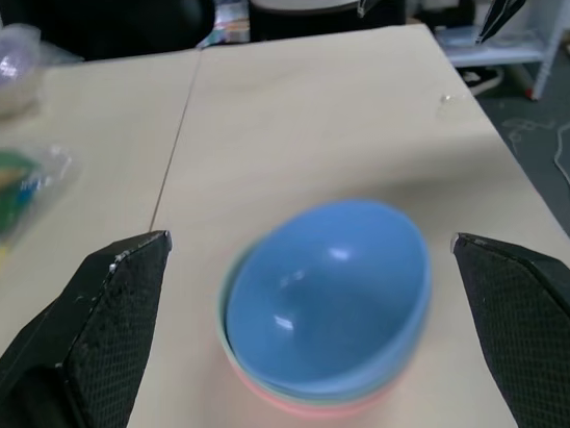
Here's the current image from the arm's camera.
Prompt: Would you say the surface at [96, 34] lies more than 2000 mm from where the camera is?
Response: no

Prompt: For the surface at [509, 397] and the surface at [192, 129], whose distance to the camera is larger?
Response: the surface at [192, 129]

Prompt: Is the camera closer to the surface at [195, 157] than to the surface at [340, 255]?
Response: no

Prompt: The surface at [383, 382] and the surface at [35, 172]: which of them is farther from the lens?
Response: the surface at [35, 172]

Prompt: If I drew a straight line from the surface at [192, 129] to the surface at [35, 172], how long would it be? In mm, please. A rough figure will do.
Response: 178 mm

